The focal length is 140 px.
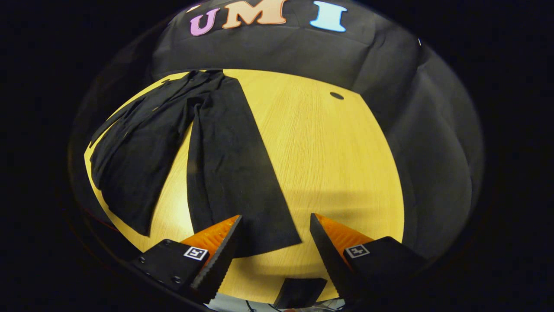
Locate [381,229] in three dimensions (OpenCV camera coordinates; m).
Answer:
(0.186, 0.118, 0.171)

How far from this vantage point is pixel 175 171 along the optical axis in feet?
0.655

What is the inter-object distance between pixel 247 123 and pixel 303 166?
0.153 meters

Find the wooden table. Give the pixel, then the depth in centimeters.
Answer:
(329, 164), 23.4 centimeters

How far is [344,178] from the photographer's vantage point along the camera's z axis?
22.1 cm

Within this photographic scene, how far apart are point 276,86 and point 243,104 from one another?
0.628ft

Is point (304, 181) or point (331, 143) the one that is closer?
point (304, 181)

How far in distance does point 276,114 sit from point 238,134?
0.109 m

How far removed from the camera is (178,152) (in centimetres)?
22.3

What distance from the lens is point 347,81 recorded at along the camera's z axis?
1.748 feet

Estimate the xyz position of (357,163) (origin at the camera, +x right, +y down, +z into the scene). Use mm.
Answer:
(163, -13, 245)

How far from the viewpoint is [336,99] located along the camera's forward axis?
415 mm

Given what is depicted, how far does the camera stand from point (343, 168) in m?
0.234

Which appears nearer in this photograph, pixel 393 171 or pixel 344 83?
pixel 393 171

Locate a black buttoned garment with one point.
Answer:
(143, 143)

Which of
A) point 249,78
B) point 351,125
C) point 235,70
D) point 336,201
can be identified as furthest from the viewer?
point 235,70

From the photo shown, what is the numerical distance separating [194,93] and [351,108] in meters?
0.504

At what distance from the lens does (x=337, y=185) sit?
213mm

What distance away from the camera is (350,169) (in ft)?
0.771
